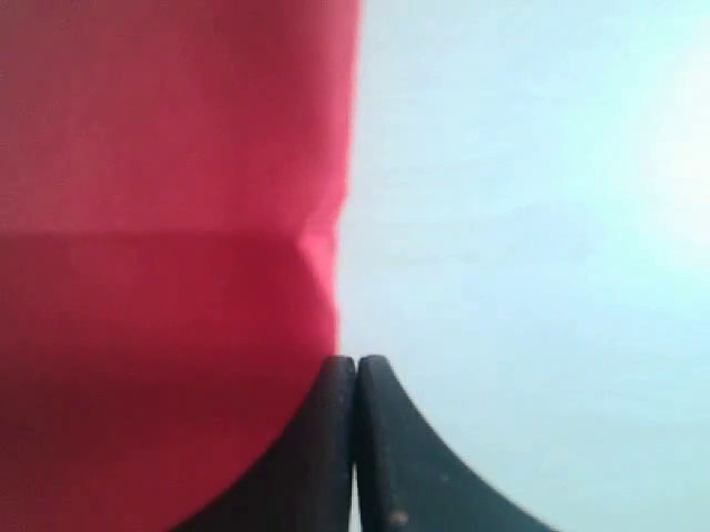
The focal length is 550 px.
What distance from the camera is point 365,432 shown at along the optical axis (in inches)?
3.66

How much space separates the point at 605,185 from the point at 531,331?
1.79 inches

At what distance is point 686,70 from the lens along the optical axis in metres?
0.15

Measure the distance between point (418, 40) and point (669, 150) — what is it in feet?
0.26

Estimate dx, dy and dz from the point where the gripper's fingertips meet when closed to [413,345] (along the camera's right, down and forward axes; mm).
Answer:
(15, -6, 30)

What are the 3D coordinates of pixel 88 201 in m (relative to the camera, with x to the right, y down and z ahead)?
(-0.060, -0.010, 0.125)

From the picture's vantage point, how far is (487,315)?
153 mm

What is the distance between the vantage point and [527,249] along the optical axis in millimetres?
151

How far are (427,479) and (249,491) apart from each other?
0.02m

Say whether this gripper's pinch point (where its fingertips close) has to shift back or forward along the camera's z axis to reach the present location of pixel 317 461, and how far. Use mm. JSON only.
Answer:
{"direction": "back", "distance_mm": 44}

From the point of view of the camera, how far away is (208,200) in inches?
5.14

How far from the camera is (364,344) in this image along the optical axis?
0.15 metres

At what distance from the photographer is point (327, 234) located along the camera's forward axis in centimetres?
13.8

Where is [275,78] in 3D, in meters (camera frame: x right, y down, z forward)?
(-0.018, -0.039, 0.128)

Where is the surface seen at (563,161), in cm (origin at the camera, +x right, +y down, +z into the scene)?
(5.7, -2.2, 14.8)

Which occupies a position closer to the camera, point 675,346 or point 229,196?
point 229,196

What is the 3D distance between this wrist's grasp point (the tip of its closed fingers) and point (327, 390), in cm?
2.4

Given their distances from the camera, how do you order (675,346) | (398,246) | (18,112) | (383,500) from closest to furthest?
1. (383,500)
2. (18,112)
3. (398,246)
4. (675,346)

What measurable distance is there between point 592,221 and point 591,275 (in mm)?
16

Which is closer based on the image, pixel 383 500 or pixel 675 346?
pixel 383 500

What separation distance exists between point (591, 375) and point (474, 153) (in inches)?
2.98

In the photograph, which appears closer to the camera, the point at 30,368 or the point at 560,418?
the point at 30,368

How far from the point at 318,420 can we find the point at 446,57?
0.09m

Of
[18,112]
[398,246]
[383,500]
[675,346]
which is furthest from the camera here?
[675,346]

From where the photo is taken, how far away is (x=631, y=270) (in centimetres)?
15.8

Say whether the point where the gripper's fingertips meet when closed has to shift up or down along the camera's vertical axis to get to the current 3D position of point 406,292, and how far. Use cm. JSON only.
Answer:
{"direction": "up", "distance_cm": 2.1}

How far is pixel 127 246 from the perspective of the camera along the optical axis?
0.13m
